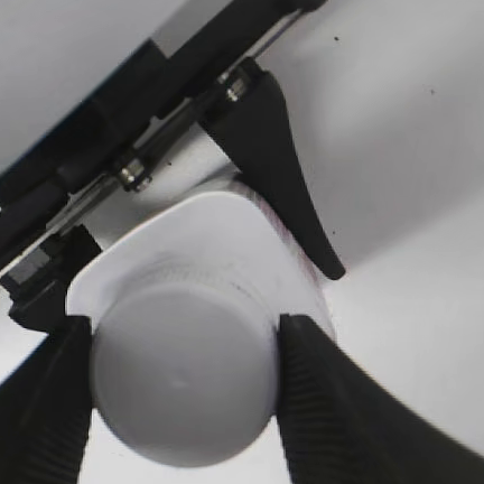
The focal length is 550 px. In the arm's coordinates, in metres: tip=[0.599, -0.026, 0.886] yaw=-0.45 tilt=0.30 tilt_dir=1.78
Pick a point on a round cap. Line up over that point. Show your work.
Round cap: pixel (180, 375)
Going straight down, the gripper lands at: (186, 357)
Offset right in the image ≈ 0.002 m
Offset up in the image ≈ 0.003 m
Image right, in the arm's axes = (cos(yaw), sin(yaw)) = (cos(-0.45), sin(-0.45)) = (0.900, -0.435)
Image up, in the arm's axes = (-sin(yaw), cos(yaw)) = (0.435, 0.900)
Move = offset right × image right + offset up × image up = 0.002 × (0.900, -0.435) + 0.003 × (0.435, 0.900) = (0.003, 0.002) m
Target = tip + move = (0.599, -0.026) + (0.003, 0.002) = (0.602, -0.024) m
Length of the move = √(0.003² + 0.002²) = 0.004 m
Already lined up (within 0.02 m)? 0.004 < 0.02, so yes
